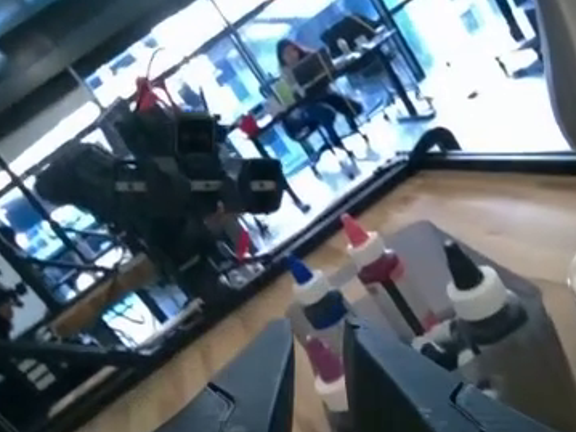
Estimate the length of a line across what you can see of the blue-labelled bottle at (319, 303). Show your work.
Physical size ≈ 3.4 cm
Opposite edges: (303, 313), (341, 292)
Size in pixels = sqrt((341 - 303)^2 + (313 - 292)^2) = 43 px
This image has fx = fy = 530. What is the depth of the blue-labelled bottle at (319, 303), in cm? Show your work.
Distance = focal length * physical size / size in pixels = 530 * 3.4 / 43 = 41.9 cm
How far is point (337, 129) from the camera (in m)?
4.038
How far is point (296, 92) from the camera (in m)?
3.932
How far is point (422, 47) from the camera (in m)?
4.028
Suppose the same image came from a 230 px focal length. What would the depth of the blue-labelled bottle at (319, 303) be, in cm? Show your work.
Distance = focal length * physical size / size in pixels = 230 * 3.4 / 43 = 18.2 cm
